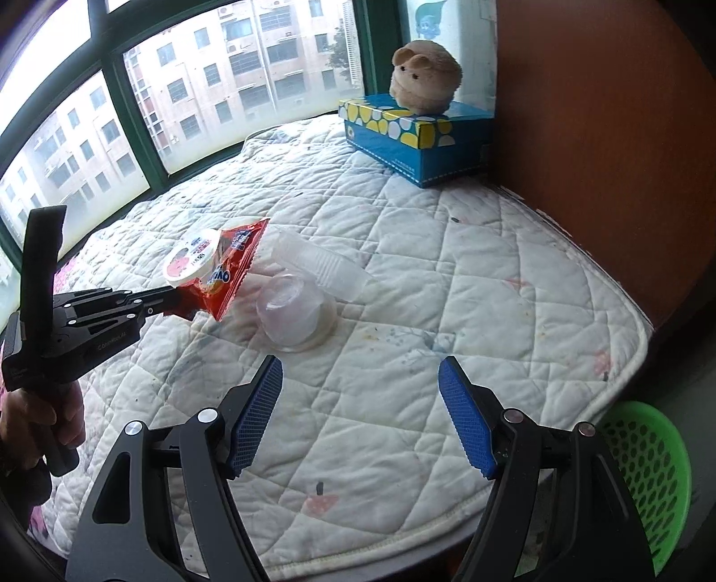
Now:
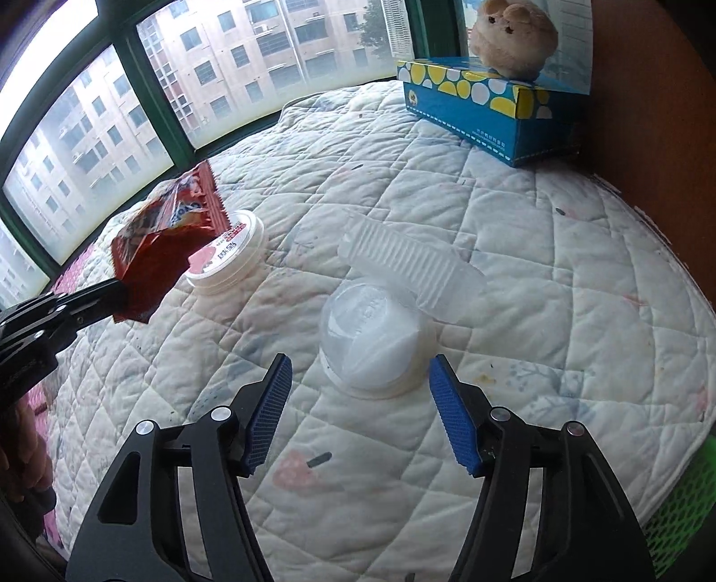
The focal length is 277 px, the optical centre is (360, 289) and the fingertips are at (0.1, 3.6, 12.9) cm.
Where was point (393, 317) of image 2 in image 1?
[305, 300]
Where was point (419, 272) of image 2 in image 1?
[323, 270]
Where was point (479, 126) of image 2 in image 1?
[396, 156]
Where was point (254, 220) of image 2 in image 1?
[218, 237]
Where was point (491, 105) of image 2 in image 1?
[401, 139]
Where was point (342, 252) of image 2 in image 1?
[278, 259]
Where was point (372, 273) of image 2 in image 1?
[297, 272]
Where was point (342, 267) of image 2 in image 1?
[280, 269]
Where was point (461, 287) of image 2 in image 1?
[350, 279]
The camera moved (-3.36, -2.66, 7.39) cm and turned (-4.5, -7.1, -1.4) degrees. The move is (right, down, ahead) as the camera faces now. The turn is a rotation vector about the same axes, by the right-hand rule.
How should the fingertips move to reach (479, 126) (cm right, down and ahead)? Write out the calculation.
Same point in image 1: (396, 156)
Lens distortion: too large to triangulate
Depth ~ 23.2 cm
Right of the camera ~ 12.5 cm
Down from the camera ~ -16.9 cm
Offset = (right, down, depth) - fingertips = (12.5, -16.9, 23.2) - (0.1, 3.6, 12.9) = (12.4, -20.5, 10.3) cm
Would the fingertips close on that exact spot? no
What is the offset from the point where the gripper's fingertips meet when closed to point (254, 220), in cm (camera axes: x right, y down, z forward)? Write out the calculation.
Same point in image 1: (218, 237)
Lens distortion: too large to triangulate
Depth ~ 23.0 cm
Right of the camera ~ -9.5 cm
Down from the camera ~ -6.1 cm
Offset = (right, down, depth) - fingertips = (-9.5, -6.1, 23.0) - (0.1, 3.6, 12.9) = (-9.6, -9.7, 10.1) cm
Would the fingertips close on that exact spot? no
